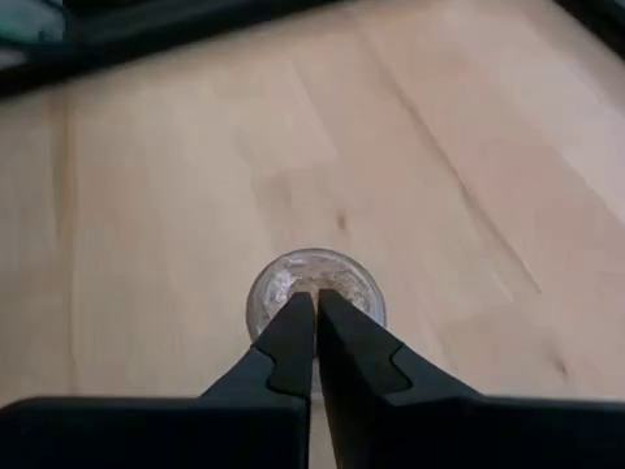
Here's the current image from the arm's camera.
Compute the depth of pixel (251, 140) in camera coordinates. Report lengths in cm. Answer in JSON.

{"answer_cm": 20.4}

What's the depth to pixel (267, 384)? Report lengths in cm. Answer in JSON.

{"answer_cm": 6.0}

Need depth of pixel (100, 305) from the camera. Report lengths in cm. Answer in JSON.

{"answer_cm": 16.3}

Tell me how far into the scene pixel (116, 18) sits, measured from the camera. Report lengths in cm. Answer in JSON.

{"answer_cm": 23.4}

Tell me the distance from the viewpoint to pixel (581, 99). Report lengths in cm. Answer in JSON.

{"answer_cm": 21.3}

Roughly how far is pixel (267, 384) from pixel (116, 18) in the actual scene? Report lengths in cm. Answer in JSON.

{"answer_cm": 25.1}

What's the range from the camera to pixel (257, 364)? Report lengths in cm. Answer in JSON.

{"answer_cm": 6.6}

